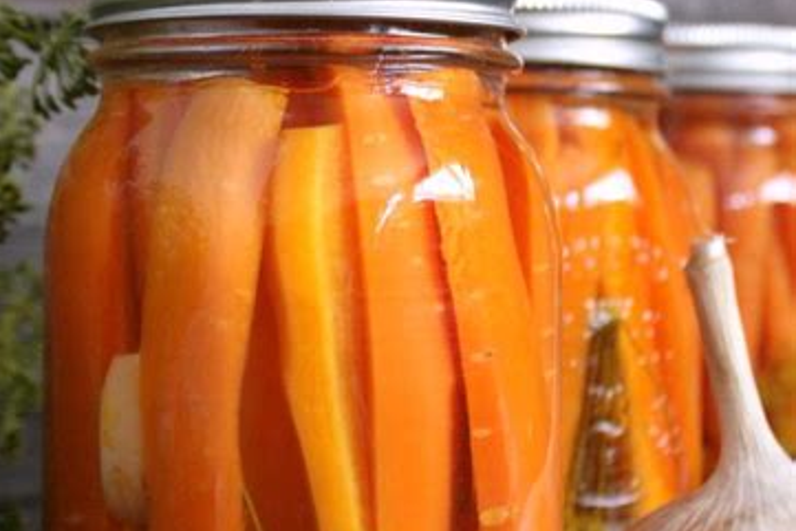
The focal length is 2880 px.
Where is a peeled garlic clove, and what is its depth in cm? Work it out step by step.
Location: (122, 441)
Opposite edges: (120, 358), (124, 521)
Size in the image = √((124 - 120)² + (521 - 358)²) = 163 px
Physical size ≈ 2.7 cm
Depth = focal length × physical size / size in the image = 2880 × 2.7 / 163 = 47.7 cm
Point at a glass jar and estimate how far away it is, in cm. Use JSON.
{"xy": [303, 362], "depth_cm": 45.4}
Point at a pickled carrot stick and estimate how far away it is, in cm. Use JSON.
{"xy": [201, 404], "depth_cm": 45.6}
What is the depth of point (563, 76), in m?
0.548
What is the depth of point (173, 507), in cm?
46.0
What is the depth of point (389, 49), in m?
0.464
